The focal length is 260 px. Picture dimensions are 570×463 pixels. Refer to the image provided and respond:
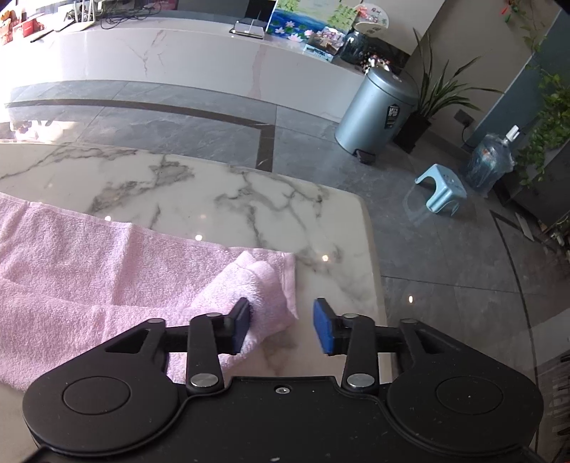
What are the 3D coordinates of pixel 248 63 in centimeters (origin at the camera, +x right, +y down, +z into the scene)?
(-13.5, -66.0, 85.0)

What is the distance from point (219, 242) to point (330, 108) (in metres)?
1.025

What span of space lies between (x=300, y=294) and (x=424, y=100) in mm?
1256

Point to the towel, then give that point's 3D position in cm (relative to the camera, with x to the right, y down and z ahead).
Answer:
(89, 256), at (-18.5, 1.1, 21.5)

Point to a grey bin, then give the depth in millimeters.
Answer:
[374,107], 869 millimeters

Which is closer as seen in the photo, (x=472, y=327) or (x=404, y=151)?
(x=472, y=327)

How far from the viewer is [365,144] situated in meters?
1.020

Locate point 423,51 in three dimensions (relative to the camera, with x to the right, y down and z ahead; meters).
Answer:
(0.623, -0.873, 0.907)

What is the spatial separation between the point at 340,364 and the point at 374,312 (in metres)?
0.075

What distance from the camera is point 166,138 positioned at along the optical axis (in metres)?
0.844

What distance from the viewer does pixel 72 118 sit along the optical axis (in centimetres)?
76.9

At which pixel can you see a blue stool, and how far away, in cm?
(440, 192), 102.3 cm

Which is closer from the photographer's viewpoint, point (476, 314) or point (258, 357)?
point (258, 357)

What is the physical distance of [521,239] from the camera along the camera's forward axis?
1449 millimetres

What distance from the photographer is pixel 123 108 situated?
852mm

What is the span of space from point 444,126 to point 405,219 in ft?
2.712

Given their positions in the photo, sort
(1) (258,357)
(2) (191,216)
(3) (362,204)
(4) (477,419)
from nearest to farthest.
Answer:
(4) (477,419) → (1) (258,357) → (2) (191,216) → (3) (362,204)

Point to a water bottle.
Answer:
(488, 164)

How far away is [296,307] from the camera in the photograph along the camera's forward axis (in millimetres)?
262

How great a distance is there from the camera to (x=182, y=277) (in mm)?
239

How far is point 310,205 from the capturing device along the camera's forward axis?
33.3cm
